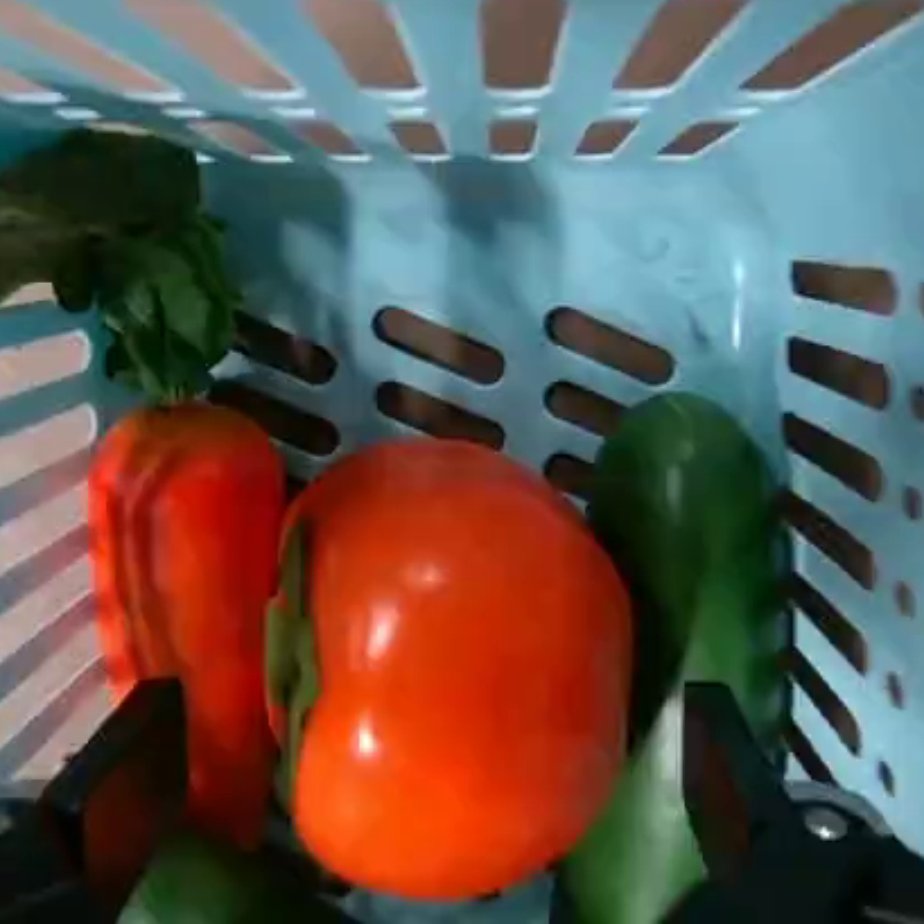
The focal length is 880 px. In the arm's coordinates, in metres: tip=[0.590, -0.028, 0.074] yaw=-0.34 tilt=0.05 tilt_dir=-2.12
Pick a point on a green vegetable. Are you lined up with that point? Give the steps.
Green vegetable: pixel (685, 633)
Going straight down, the gripper lands at: (440, 691)
Offset right in the picture ≈ 0.049 m
Offset up in the picture ≈ -0.002 m
Picture right, in the arm's axes = (cos(yaw), sin(yaw)) = (cos(-0.34), sin(-0.34)) = (0.943, -0.333)
Picture up, in the arm's axes = (-sin(yaw), cos(yaw)) = (0.333, 0.943)
Move = offset right × picture right + offset up × picture up = 0.049 × (0.943, -0.333) + (-0.002) × (0.333, 0.943) = (0.046, -0.018) m
Goal = tip + move = (0.590, -0.028) + (0.046, -0.018) = (0.636, -0.046) m
Distance to move = √(0.046² + (-0.018)²) = 0.049 m
Lined up (within 0.02 m)? 0.049 ≥ 0.02, so no
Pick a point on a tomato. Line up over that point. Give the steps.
Tomato: pixel (457, 667)
Going straight down, the gripper lands at: (440, 691)
Offset right in the picture ≈ 0.003 m
Offset up in the picture ≈ 0.009 m
Picture right, in the arm's axes = (cos(yaw), sin(yaw)) = (cos(-0.34), sin(-0.34)) = (0.943, -0.333)
Picture up, in the arm's axes = (-sin(yaw), cos(yaw)) = (0.333, 0.943)
Move = offset right × picture right + offset up × picture up = 0.003 × (0.943, -0.333) + 0.009 × (0.333, 0.943) = (0.006, 0.007) m
Goal = tip + move = (0.590, -0.028) + (0.006, 0.007) = (0.596, -0.021) m
Distance to move = √(0.006² + 0.007²) = 0.009 m
Lined up already (within 0.02 m)? 0.009 < 0.02, so yes
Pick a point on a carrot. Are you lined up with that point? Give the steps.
Carrot: pixel (186, 599)
Going straight down, the gripper lands at: (440, 691)
Offset right in the picture ≈ -0.054 m
Offset up in the picture ≈ 0.008 m
Picture right, in the arm's axes = (cos(yaw), sin(yaw)) = (cos(-0.34), sin(-0.34)) = (0.943, -0.333)
Picture up, in the arm's axes = (-sin(yaw), cos(yaw)) = (0.333, 0.943)
Move = offset right × picture right + offset up × picture up = -0.054 × (0.943, -0.333) + 0.008 × (0.333, 0.943) = (-0.048, 0.026) m
Goal = tip + move = (0.590, -0.028) + (-0.048, 0.026) = (0.542, -0.002) m
Distance to move = √((-0.048)² + 0.026²) = 0.055 m
Lined up (within 0.02 m)? 0.055 ≥ 0.02, so no
